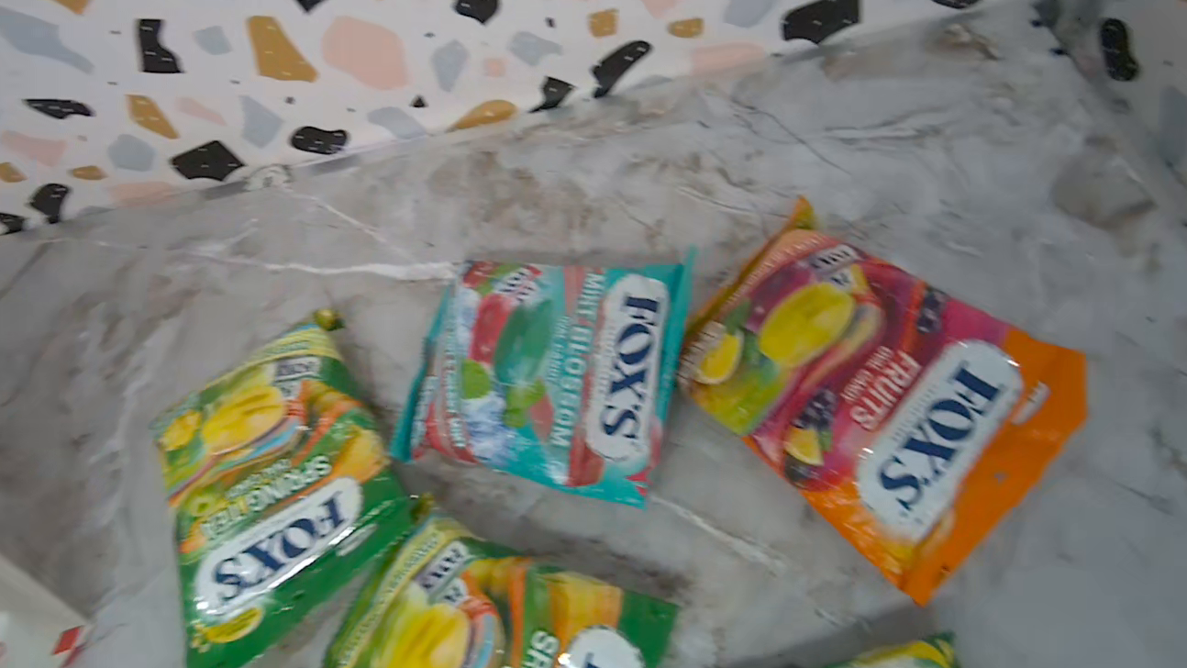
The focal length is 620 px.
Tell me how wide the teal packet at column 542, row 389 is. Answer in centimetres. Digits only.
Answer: 14
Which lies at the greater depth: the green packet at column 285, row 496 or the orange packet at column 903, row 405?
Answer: green packet
